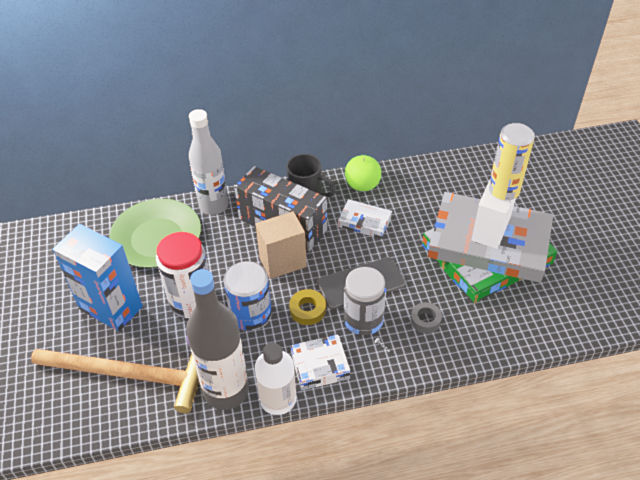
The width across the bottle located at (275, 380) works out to 0.06 m.
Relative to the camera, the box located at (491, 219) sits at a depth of 1.30 m.
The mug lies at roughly 1.53 m from the camera.
